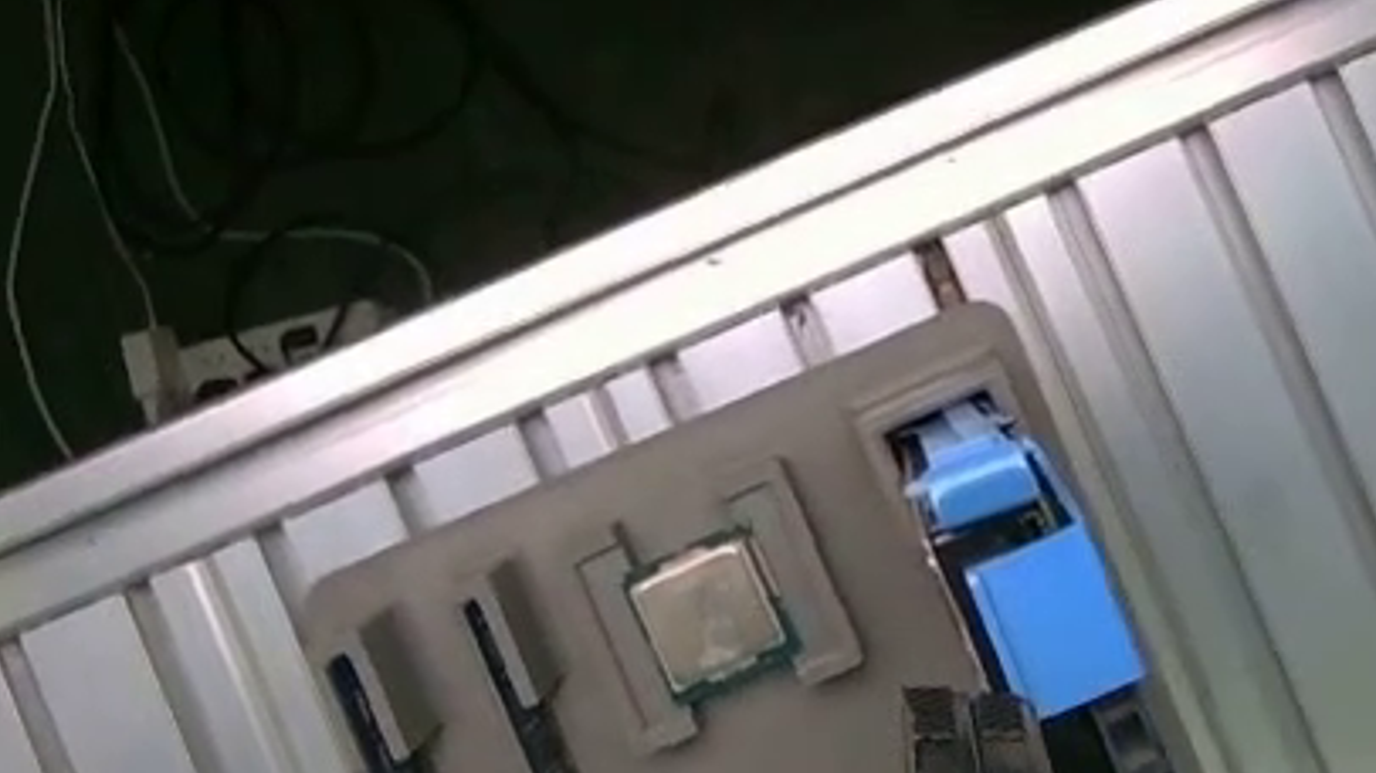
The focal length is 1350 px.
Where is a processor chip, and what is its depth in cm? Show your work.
Position in the image: (710, 622)
Edge pixels: (682, 553), (734, 675)
Size in the image = sqrt((734 - 682)^2 + (675 - 553)^2) = 133 px
Real size ≈ 3.5 cm
Depth = focal length * real size / size in the image = 1350 * 3.5 / 133 = 35.5 cm
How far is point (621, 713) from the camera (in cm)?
35.1
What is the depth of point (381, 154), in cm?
119.9
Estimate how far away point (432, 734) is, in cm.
35.8
